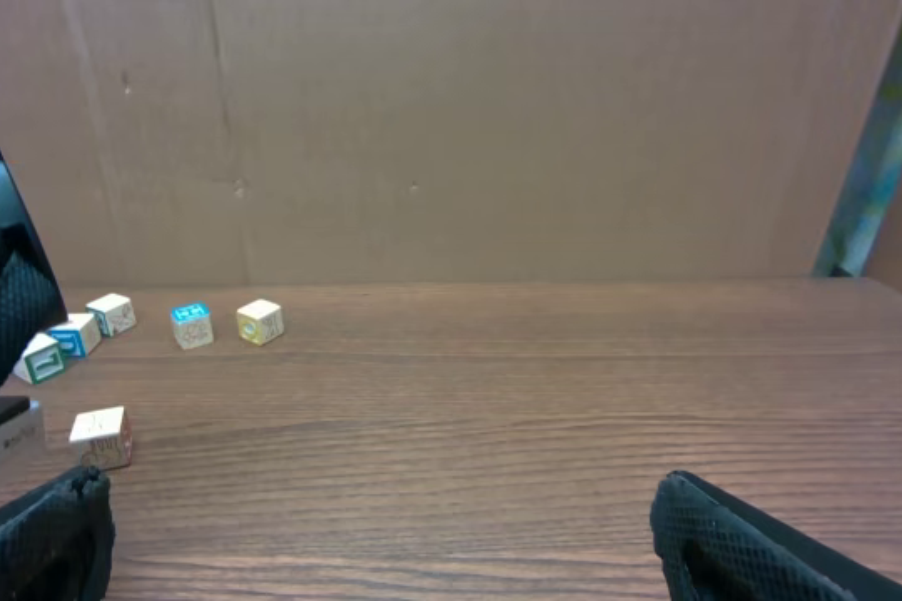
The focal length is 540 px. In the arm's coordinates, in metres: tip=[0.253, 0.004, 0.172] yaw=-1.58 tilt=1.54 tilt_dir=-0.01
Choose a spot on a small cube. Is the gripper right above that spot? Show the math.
Small cube: pixel (259, 319)
Spot straight below the gripper: below the image
Gap right in the image ≈ -0.130 m
Gap up in the image ≈ 0.371 m
Image right, in the arm's axes = (cos(yaw), sin(yaw)) = (cos(-1.58), sin(-1.58)) = (-0.009, -1.000)
Image up, in the arm's axes = (-sin(yaw), cos(yaw)) = (1.000, -0.009)
Move = gap right · image right + gap up · image up = -0.130 · (-0.009, -1.000) + 0.371 · (1.000, -0.009) = (0.372, 0.127) m
Goal = tip + move = (0.253, 0.004) + (0.372, 0.127) = (0.625, 0.131) m
Length of the move = √(0.372² + 0.127²) = 0.393 m
Lined up (within 0.02 m)? 0.393 ≥ 0.02, so no
